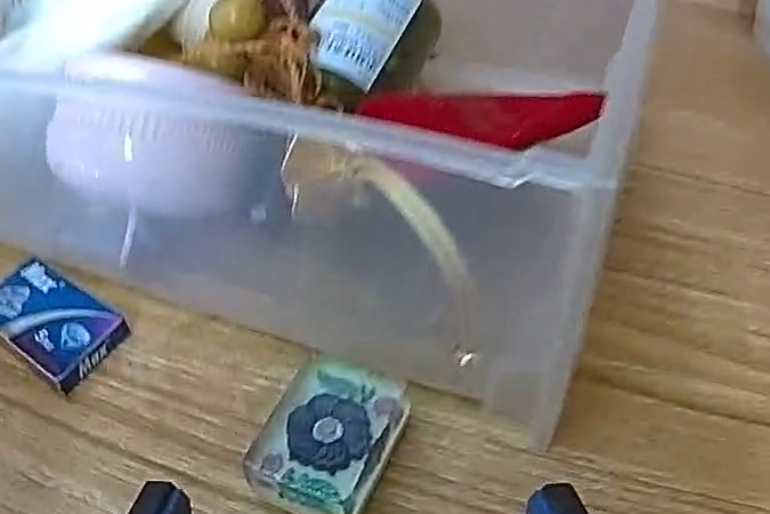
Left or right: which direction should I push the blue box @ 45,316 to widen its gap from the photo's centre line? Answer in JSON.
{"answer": "left"}
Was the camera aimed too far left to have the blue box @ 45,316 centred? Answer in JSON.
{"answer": "no"}
